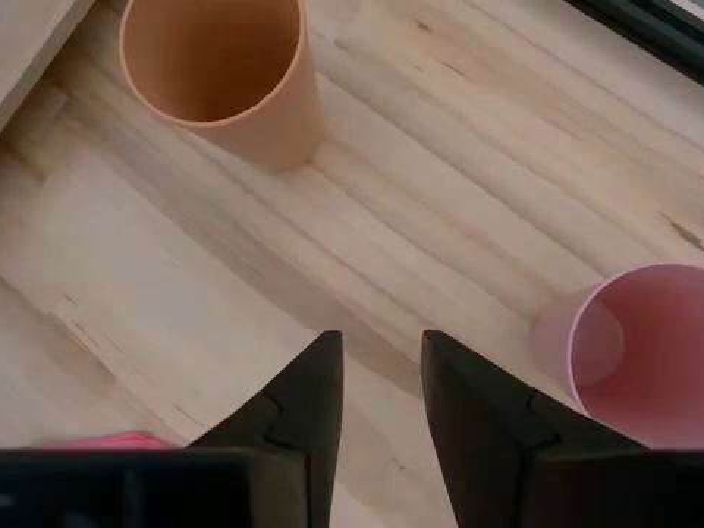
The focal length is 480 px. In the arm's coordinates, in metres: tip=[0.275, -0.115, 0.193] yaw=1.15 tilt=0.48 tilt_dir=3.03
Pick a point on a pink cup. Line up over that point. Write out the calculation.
Pink cup: at (671, 360)
Spot straight below the gripper: (411, 327)
Error right in the image ≈ 0.135 m
Error up in the image ≈ -0.015 m
Image right, in the arm's axes = (cos(yaw), sin(yaw)) = (cos(1.15), sin(1.15)) = (0.408, 0.913)
Image up, in the arm's axes = (-sin(yaw), cos(yaw)) = (-0.913, 0.408)
Move = error right × image right + error up × image up = 0.135 × (0.408, 0.913) + (-0.015) × (-0.913, 0.408) = (0.069, 0.117) m
New position = tip + move = (0.275, -0.115) + (0.069, 0.117) = (0.344, 0.002) m
Distance to move = √(0.069² + 0.117²) = 0.136 m
Lined up to begin with (within 0.02 m)? 0.136 ≥ 0.02, so no
